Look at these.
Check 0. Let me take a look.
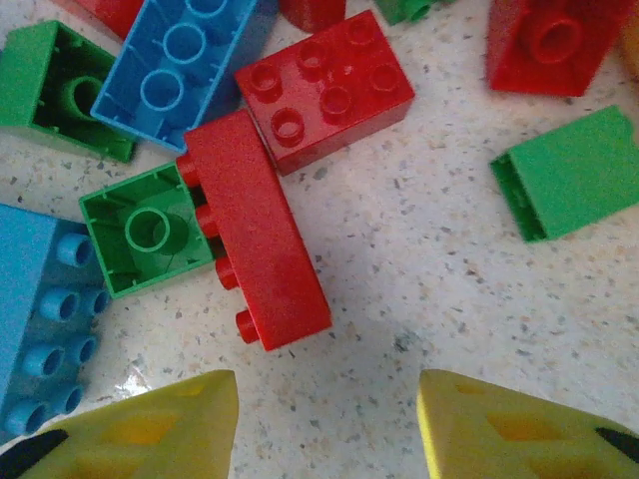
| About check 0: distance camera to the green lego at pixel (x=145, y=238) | 123 millimetres |
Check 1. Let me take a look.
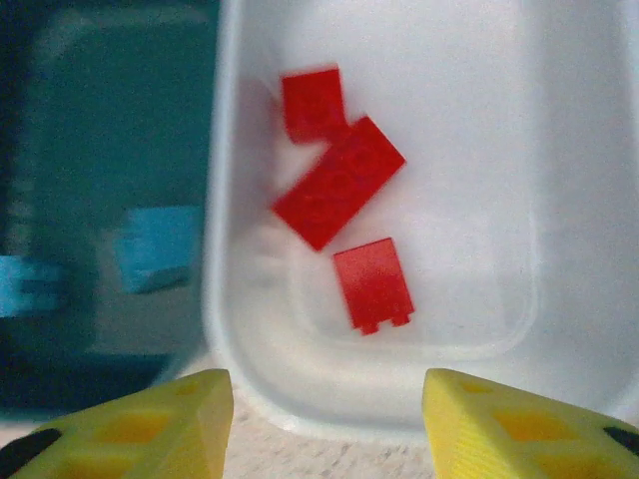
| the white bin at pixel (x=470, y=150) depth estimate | 208 millimetres |
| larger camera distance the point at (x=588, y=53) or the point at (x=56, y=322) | The point at (x=56, y=322) |
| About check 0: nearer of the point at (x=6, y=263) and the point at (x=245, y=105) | The point at (x=6, y=263) |
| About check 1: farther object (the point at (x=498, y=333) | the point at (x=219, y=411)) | The point at (x=498, y=333) |
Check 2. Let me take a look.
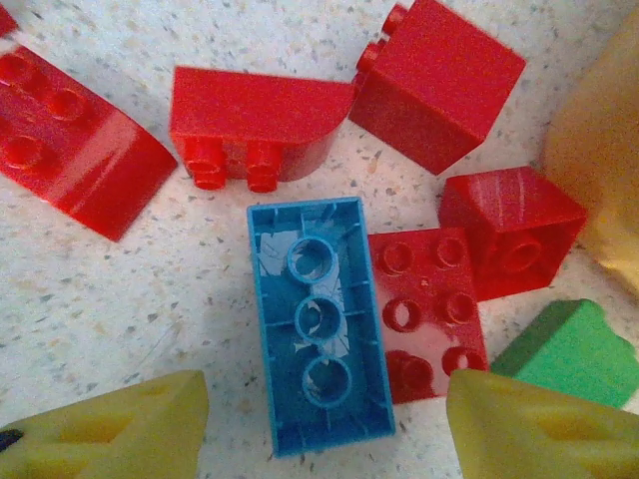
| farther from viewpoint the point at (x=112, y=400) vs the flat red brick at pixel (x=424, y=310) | The flat red brick at pixel (x=424, y=310) |
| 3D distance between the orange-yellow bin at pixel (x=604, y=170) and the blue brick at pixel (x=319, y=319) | 94 millimetres |
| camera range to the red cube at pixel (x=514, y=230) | 109 millimetres |
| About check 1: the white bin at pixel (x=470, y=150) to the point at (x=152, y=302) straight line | 194 millimetres |
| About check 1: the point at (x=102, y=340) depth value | 220 millimetres |
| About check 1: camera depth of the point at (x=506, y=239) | 199 millimetres |
